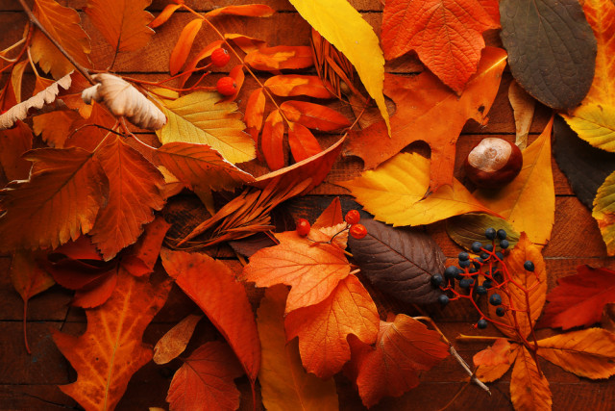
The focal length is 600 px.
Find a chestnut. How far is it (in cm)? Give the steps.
Location: (493, 163)
Opposite edges: (465, 172), (520, 153)
Span in the image = sqrt((520 - 465)**2 + (172 - 153)**2) = 58 px
True span ~ 3.0 cm
Depth = focal length * true span / span in the image = 600 * 3.0 / 58 = 31.0 cm
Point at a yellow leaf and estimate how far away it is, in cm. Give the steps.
Location: (409, 192)
Opposite edges: (340, 184), (492, 213)
Span in the image = sqrt((492 - 340)**2 + (213 - 184)**2) = 155 px
True span ~ 8.3 cm
Depth = focal length * true span / span in the image = 600 * 8.3 / 155 = 32.1 cm
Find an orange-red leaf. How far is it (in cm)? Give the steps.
Location: (218, 301)
Opposite edges: (163, 248), (259, 366)
Span in the image = sqrt((259 - 163)**2 + (366 - 248)**2) = 152 px
True span ~ 7.8 cm
Depth = focal length * true span / span in the image = 600 * 7.8 / 152 = 30.8 cm
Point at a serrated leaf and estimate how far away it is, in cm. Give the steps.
Location: (207, 125)
Opposite edges: (162, 107), (254, 146)
Span in the image = sqrt((254 - 162)**2 + (146 - 107)**2) = 100 px
True span ~ 5.2 cm
Depth = focal length * true span / span in the image = 600 * 5.2 / 100 = 31.2 cm
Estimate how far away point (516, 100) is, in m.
0.333
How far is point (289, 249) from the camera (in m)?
0.305
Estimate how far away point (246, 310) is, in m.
0.314
